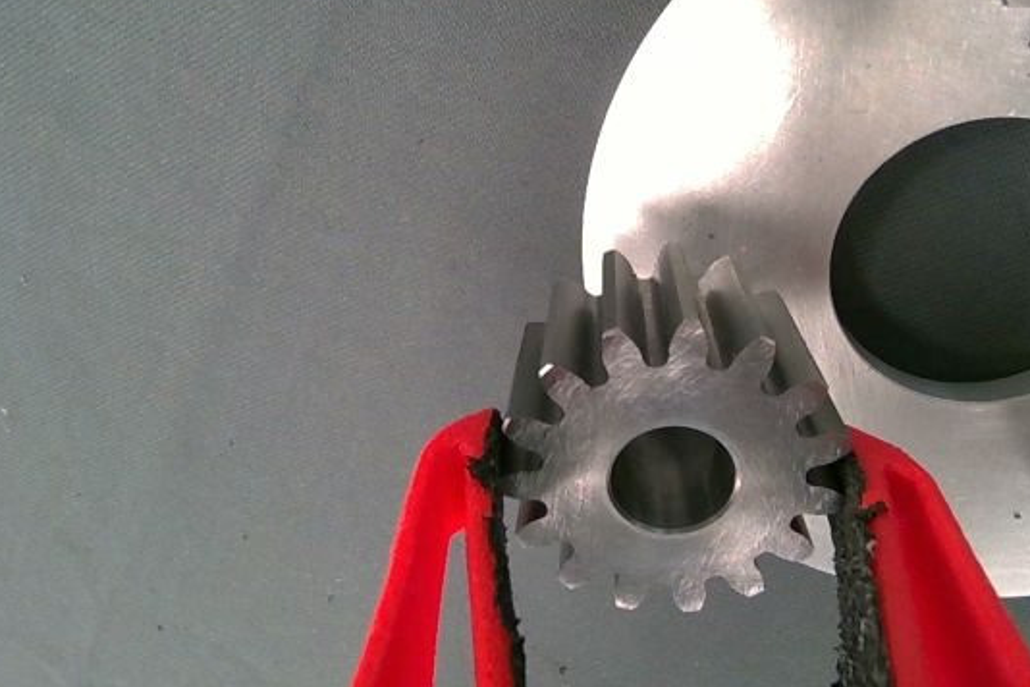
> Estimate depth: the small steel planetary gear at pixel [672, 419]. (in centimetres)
8.5
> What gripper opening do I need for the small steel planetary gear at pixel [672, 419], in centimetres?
3.8
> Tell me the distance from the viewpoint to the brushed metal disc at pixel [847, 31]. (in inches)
4.5
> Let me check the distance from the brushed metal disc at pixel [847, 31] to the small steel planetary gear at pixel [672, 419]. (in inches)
2.7
